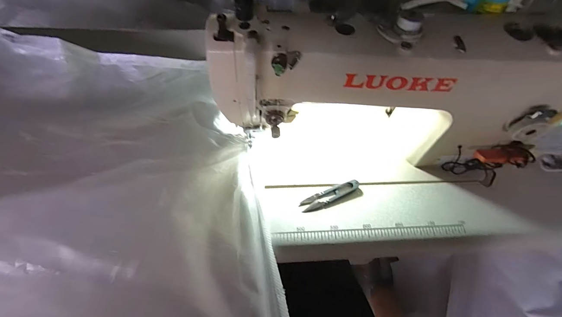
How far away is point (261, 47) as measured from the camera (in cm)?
26.6

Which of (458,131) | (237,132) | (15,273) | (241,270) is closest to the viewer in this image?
(15,273)

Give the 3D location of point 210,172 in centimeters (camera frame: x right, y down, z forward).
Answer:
(-10.2, 2.0, 38.0)

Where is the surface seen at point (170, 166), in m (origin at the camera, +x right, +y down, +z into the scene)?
(-0.146, 0.010, 0.347)

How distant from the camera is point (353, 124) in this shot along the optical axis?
20.98 inches

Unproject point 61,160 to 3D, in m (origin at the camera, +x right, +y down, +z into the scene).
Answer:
(-0.250, 0.002, 0.298)

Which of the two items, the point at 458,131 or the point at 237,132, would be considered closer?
the point at 458,131

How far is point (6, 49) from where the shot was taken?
0.40 meters

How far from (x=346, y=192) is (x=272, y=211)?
0.12 m

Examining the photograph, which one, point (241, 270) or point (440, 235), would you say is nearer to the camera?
point (241, 270)

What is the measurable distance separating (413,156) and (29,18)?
1.23 m

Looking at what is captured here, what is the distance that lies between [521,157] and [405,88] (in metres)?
0.24

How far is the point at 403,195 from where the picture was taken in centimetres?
43.1

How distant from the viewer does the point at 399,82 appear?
296 millimetres

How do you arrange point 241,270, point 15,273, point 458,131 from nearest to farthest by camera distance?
point 15,273
point 241,270
point 458,131

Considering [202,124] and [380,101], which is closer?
[380,101]

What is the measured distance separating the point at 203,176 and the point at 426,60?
0.31 meters

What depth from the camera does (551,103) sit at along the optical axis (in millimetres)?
331

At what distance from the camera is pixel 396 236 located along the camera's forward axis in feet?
1.30

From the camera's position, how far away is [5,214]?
0.25m

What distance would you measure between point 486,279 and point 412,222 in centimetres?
30.2

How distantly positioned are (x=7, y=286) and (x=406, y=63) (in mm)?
430

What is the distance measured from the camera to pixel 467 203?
17.08 inches
